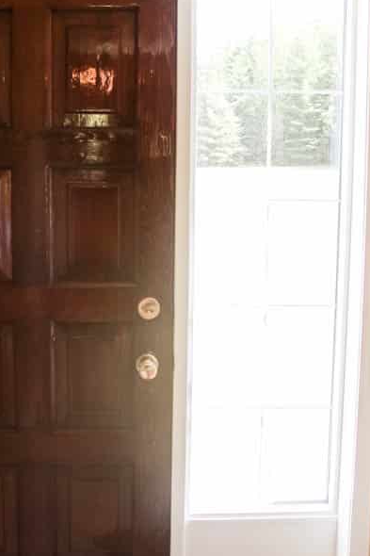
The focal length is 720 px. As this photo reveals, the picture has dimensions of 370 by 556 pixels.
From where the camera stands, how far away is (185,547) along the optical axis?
2.38 metres

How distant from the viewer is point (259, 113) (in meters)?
2.23

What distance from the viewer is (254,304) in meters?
2.31

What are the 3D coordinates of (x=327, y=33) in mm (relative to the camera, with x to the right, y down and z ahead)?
(437, -752, 2204)

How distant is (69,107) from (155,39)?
33 centimetres

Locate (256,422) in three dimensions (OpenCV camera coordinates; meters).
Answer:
(0.23, 0.47, 2.37)

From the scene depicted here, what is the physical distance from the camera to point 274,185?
226 cm

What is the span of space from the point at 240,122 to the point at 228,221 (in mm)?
309

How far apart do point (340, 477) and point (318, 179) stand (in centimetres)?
96

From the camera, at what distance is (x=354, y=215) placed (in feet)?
7.24

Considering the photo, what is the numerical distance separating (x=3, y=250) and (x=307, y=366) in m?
1.04

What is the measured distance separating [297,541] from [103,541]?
24.9 inches

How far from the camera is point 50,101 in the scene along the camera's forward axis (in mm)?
2091

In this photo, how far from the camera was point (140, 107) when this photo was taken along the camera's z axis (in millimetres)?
2110

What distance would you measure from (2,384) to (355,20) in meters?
1.55

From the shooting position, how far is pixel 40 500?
2.31 meters

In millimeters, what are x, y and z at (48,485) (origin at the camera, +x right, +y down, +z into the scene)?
(-438, 663, 2305)

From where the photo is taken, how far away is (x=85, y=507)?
233 cm
